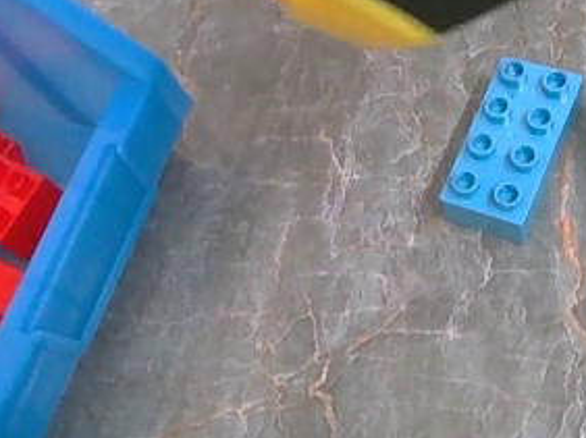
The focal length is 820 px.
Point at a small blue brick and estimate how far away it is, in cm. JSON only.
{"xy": [491, 194], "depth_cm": 29.0}
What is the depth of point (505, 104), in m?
0.300
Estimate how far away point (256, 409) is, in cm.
30.5
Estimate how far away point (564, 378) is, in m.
0.278
